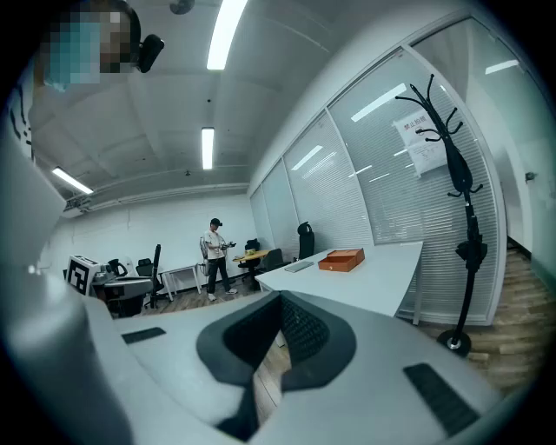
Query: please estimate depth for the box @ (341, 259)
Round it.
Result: 89cm.
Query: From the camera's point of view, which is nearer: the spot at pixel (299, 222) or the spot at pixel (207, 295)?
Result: The spot at pixel (299, 222).
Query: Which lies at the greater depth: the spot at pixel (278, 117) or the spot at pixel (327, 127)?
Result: The spot at pixel (278, 117).
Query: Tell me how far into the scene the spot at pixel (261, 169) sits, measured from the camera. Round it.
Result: 291cm.
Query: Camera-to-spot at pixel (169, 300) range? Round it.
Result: 235cm.
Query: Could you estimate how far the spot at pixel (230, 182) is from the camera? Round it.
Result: 372cm.
